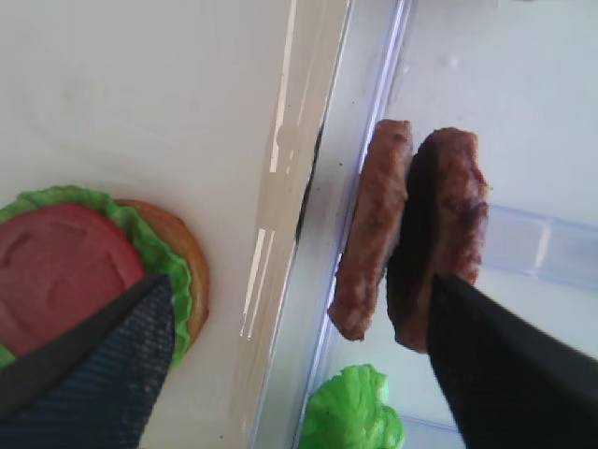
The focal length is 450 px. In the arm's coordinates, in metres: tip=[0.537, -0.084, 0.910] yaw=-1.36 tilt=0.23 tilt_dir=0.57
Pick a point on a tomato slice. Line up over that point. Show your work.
Tomato slice: at (67, 261)
Spot straight below the gripper: (318, 220)
Error right in the image: about -0.118 m
Error up in the image: about -0.016 m
Image right, in the arm's axes = (cos(yaw), sin(yaw)) = (cos(-1.36), sin(-1.36)) = (0.209, -0.978)
Image up, in the arm's axes = (-sin(yaw), cos(yaw)) = (0.978, 0.209)
Move = error right * image right + error up * image up = -0.118 * (0.209, -0.978) + (-0.016) * (0.978, 0.209) = (-0.040, 0.112) m
Target = tip + move = (0.537, -0.084) + (-0.040, 0.112) = (0.497, 0.028) m
Distance to move = sqrt((-0.040)^2 + 0.112^2) = 0.119 m
Lined up before the move (within 0.02 m)? 0.119 >= 0.02, so no
